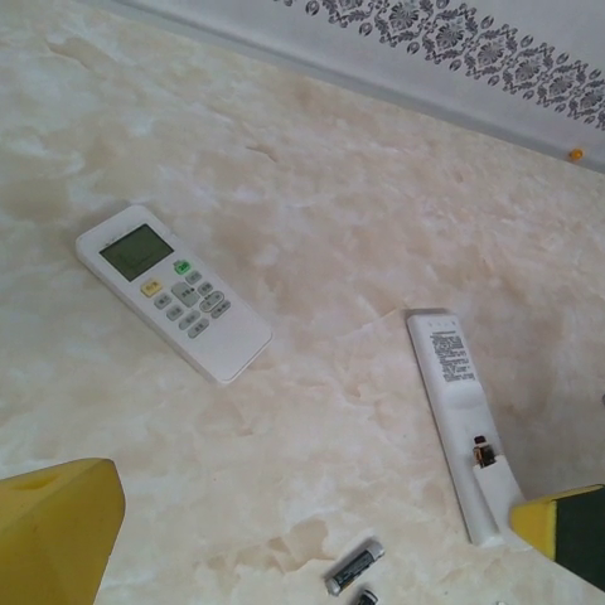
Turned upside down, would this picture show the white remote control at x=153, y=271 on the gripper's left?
no
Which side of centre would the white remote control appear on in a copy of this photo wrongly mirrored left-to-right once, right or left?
right
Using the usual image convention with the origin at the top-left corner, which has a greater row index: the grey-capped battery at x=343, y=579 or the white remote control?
the grey-capped battery
